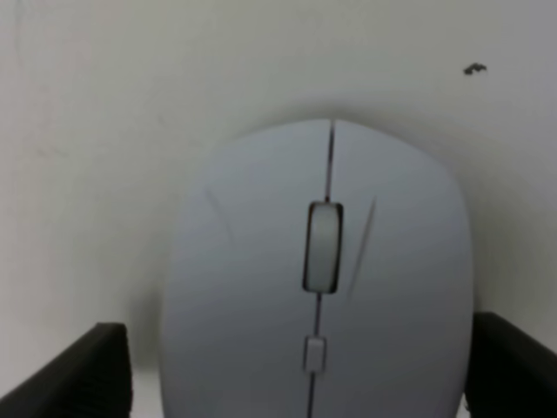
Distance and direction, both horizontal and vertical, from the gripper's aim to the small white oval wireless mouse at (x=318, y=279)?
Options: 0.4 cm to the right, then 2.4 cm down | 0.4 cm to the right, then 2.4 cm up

0.4 cm to the right, then 2.4 cm up

